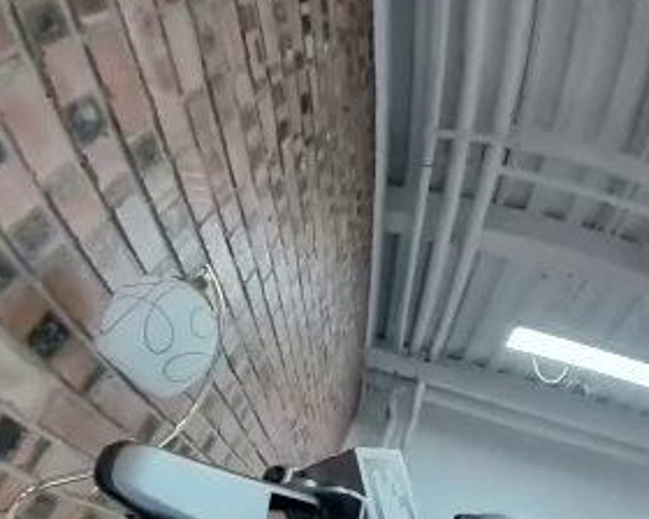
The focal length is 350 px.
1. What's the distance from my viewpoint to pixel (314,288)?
115.2 cm.
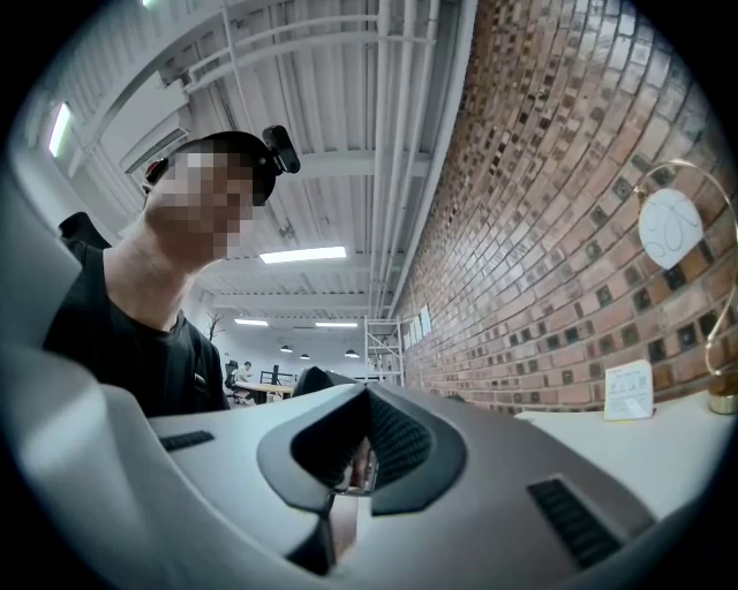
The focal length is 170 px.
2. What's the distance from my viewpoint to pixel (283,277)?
371.5 cm.
